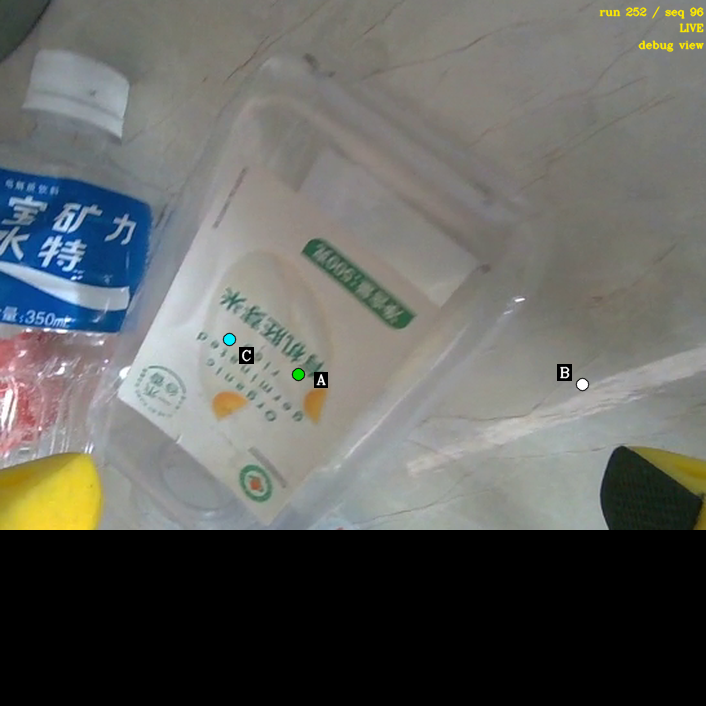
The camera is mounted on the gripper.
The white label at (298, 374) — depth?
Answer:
12.9 cm
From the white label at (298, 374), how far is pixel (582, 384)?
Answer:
8.8 cm
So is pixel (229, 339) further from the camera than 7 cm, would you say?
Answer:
yes
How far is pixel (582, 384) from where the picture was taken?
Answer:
15.4 cm
